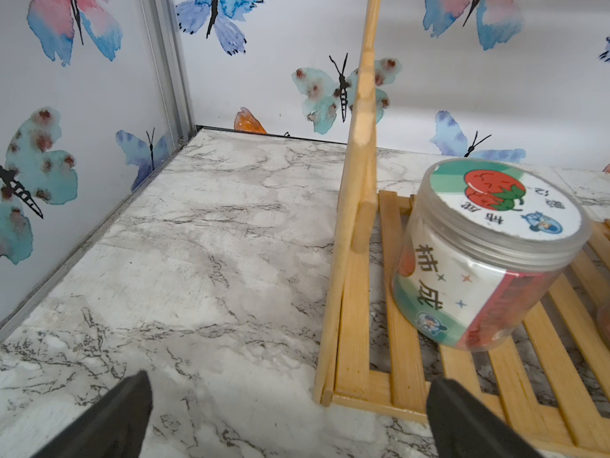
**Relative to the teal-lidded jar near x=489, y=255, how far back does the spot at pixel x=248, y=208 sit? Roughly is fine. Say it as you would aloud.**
Seventeen centimetres.

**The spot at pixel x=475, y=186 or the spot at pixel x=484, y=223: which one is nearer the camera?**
The spot at pixel x=484, y=223.

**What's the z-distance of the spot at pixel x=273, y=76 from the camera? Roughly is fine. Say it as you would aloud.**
Forty-four centimetres.

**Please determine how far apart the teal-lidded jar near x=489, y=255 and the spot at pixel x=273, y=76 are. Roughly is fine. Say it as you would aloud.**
Thirty-nine centimetres.

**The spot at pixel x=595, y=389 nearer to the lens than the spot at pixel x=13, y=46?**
Yes.

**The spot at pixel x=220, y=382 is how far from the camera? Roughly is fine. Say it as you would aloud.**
Nineteen centimetres.

